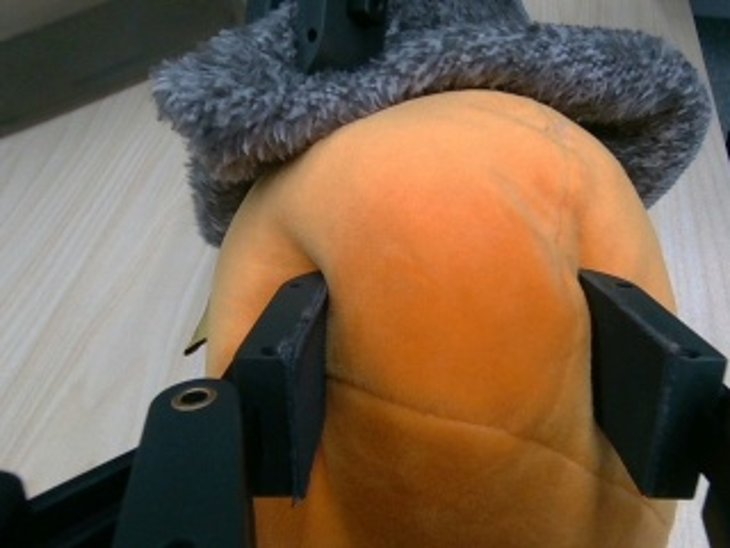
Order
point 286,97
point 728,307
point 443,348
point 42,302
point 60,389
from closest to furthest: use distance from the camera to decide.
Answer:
point 443,348
point 286,97
point 728,307
point 60,389
point 42,302

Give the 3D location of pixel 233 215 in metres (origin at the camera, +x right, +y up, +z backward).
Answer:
(-0.031, 0.014, -0.124)

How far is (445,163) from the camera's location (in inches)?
3.29

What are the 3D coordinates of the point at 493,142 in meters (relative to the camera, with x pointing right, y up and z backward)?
(0.023, 0.023, -0.087)

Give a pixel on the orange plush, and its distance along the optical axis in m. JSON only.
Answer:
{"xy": [452, 263], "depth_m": 0.081}

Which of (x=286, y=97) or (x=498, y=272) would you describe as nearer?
(x=498, y=272)

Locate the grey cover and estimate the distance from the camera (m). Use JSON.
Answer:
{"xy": [441, 58], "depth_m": 0.112}

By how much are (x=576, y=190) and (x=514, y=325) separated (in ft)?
0.099

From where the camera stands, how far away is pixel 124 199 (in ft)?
0.872

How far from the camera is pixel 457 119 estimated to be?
0.292 ft

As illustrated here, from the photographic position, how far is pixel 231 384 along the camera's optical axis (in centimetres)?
6.8

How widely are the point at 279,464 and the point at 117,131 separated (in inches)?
11.28

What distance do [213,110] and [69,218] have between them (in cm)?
20.5

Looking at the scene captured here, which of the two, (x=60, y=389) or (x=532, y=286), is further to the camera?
(x=60, y=389)

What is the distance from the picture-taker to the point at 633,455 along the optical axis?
72 millimetres

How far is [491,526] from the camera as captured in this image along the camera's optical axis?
81 mm

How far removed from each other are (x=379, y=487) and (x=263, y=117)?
75 mm

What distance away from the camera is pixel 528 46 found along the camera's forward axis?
0.113 meters

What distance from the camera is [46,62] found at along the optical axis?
0.974 feet
